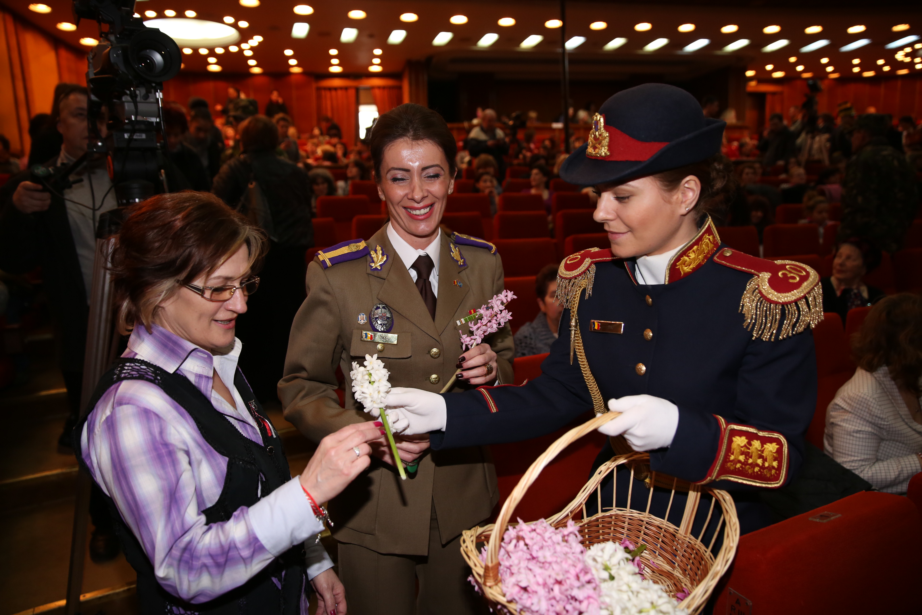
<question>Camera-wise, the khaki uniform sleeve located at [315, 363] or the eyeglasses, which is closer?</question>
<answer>eyeglasses</answer>
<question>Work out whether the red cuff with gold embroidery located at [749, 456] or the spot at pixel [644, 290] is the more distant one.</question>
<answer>spot at pixel [644, 290]</answer>
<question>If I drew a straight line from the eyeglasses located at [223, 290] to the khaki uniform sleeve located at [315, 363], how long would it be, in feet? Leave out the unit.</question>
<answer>1.0</answer>
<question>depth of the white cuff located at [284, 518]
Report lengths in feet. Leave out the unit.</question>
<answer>3.6</answer>
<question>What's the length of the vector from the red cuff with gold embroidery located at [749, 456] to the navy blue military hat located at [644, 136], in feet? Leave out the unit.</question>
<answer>1.9</answer>
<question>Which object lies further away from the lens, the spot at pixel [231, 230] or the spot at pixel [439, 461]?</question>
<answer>spot at pixel [439, 461]</answer>
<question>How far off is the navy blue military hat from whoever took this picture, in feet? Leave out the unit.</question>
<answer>4.0</answer>
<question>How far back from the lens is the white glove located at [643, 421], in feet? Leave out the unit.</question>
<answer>3.7</answer>
